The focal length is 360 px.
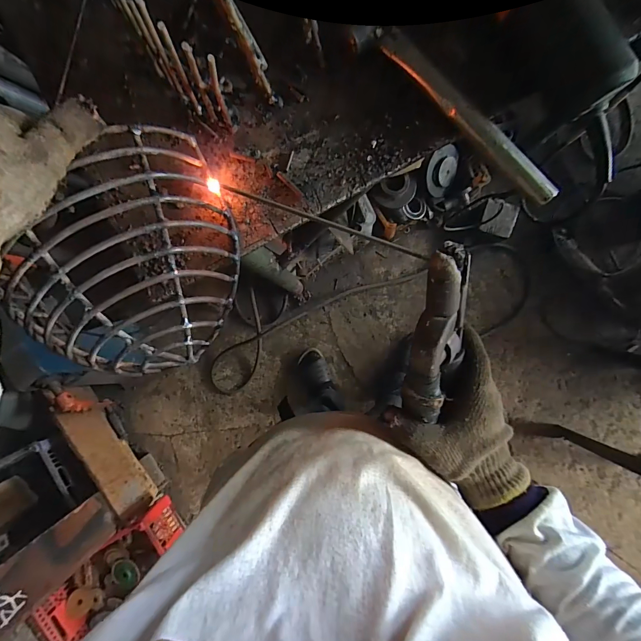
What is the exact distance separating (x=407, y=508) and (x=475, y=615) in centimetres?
6.9

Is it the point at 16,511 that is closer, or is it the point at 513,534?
the point at 513,534

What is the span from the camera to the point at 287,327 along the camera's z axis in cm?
124.7

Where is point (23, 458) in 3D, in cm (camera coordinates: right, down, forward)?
(-91.5, 42.4, 111.2)

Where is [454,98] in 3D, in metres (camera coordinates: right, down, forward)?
(0.120, -0.198, 0.322)

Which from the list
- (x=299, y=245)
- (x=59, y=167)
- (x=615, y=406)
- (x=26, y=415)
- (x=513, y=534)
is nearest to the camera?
(x=59, y=167)

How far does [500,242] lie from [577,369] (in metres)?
0.475

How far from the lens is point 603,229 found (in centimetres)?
115.0

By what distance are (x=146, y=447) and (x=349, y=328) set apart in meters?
0.850

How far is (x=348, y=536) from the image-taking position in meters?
0.241

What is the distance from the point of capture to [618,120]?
1.100 metres

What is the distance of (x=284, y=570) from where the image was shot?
0.228m

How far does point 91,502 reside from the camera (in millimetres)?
997

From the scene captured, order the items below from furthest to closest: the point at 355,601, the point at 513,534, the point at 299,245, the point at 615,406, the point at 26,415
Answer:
the point at 615,406 → the point at 26,415 → the point at 299,245 → the point at 513,534 → the point at 355,601

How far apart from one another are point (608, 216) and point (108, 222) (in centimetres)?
139.1

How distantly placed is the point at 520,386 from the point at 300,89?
118.7 cm

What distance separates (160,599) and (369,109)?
41.9 centimetres

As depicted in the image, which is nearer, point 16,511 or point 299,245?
point 299,245

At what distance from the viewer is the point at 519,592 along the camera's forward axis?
249 millimetres

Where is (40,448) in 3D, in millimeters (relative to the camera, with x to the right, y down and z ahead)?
(-812, 372, 1048)

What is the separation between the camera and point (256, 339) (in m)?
1.256

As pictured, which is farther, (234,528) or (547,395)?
(547,395)

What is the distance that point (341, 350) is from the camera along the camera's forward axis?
1.247 metres
